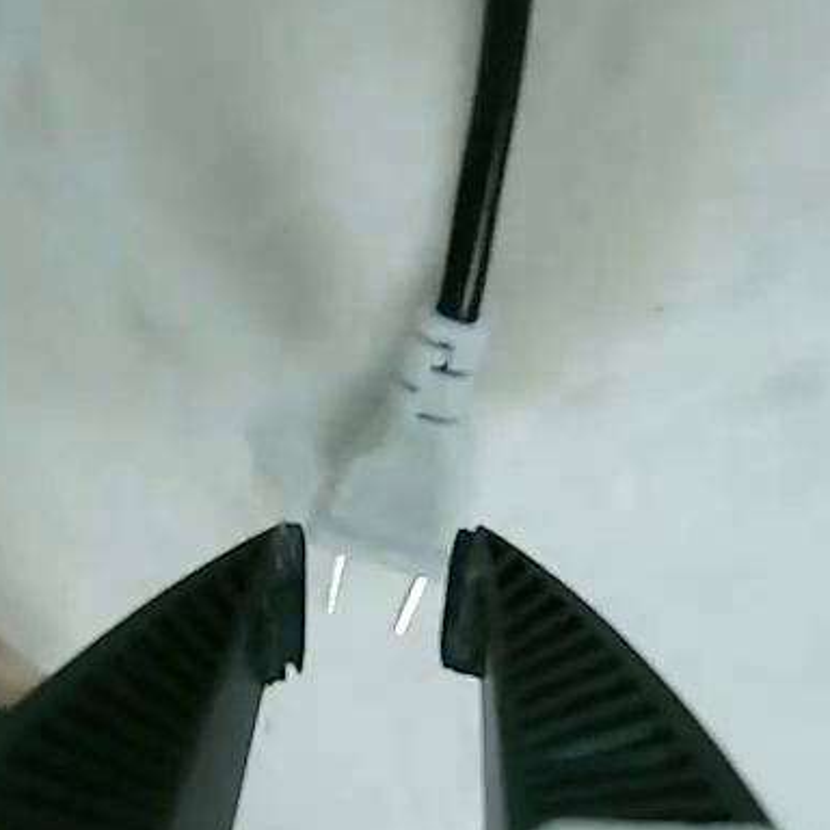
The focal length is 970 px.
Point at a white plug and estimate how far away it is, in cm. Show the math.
Pixel: (398, 504)
Edges: (357, 447), (469, 494)
Apparent span = √((469 - 357)² + (494 - 447)²) = 121 px
Real span ≈ 1.8 cm
Depth = focal length · real span / apparent span = 970 · 1.8 / 121 = 14.4 cm
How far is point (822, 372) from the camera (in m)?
0.118
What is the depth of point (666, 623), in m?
0.151
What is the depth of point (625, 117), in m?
0.105
